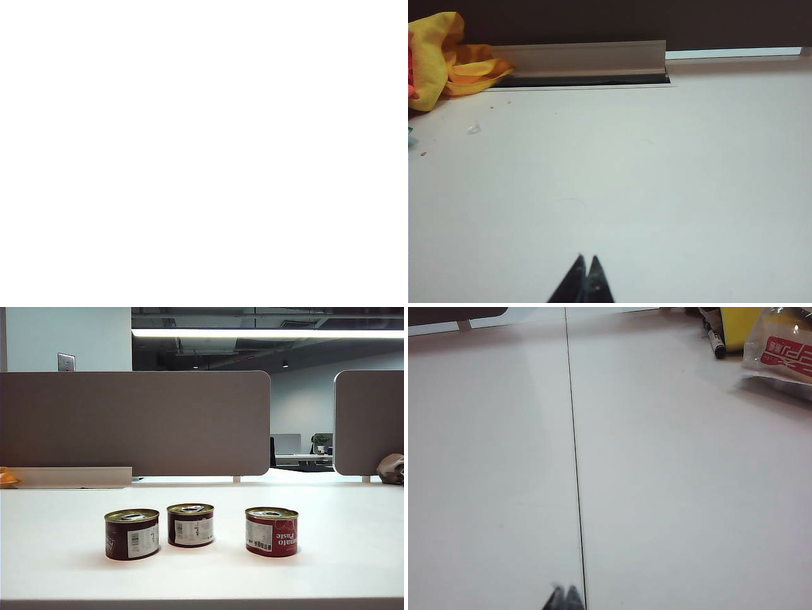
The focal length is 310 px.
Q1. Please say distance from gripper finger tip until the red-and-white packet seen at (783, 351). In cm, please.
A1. 35.3 cm.

